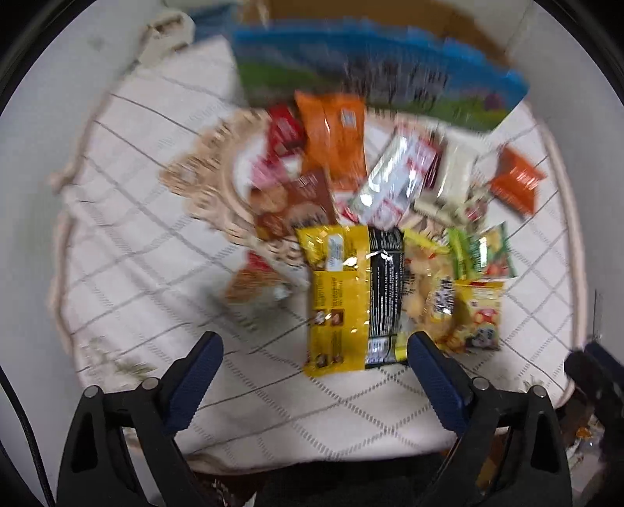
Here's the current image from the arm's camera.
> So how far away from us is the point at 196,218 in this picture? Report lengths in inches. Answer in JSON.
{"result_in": 8.6}
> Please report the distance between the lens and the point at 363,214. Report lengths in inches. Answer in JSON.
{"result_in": 8.0}
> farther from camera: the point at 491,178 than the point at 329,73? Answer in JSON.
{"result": true}
